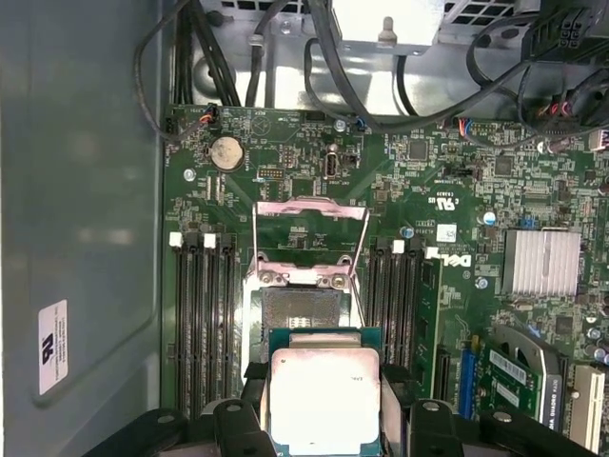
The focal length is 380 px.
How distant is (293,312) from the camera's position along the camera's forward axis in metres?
0.247

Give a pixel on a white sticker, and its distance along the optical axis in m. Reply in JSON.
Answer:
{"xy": [52, 347], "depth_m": 0.135}

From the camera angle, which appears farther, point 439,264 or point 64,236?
point 439,264

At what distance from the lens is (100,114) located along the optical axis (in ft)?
0.515

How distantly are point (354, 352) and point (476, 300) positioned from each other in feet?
0.484

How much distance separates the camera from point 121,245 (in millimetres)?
188

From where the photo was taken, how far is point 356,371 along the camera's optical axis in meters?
0.143

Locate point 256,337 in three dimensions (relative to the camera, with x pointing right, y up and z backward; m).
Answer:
(-0.032, -0.069, -0.248)

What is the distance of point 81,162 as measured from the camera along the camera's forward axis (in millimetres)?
143

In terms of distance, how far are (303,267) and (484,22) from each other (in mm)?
199

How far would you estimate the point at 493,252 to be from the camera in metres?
0.253

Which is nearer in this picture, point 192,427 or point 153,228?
point 192,427

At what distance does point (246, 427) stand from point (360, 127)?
0.597ft

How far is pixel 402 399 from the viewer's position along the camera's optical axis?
0.381 feet

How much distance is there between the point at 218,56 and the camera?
0.801 feet

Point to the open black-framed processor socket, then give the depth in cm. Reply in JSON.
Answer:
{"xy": [304, 319], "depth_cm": 24.7}

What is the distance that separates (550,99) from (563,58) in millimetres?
70

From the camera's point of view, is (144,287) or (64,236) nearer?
(64,236)

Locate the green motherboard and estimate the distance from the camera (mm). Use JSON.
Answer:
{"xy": [286, 166], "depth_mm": 243}

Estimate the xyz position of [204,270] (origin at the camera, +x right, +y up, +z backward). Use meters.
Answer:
(-0.065, -0.024, -0.242)
